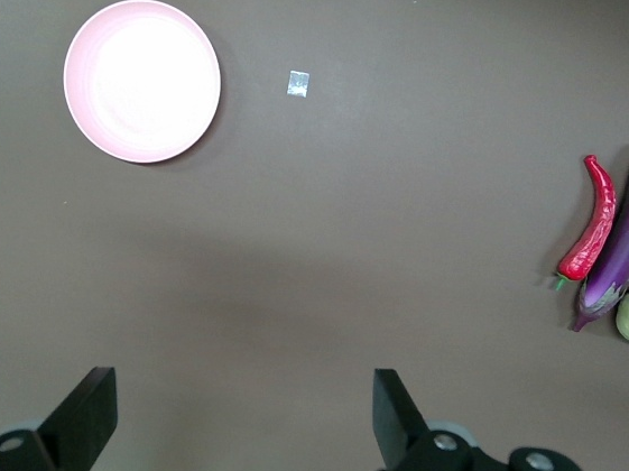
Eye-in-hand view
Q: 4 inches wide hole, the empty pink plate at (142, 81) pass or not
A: No.
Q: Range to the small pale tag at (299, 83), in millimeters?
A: The small pale tag at (299, 83) sits about 553 millimeters away.
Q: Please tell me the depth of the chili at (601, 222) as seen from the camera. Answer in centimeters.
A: Looks like 53.6 centimeters.
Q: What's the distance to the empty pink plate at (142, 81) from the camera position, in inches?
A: It's roughly 21.9 inches from the lens.
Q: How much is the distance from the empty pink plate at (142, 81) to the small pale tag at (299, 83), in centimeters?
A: roughly 20.1 centimeters
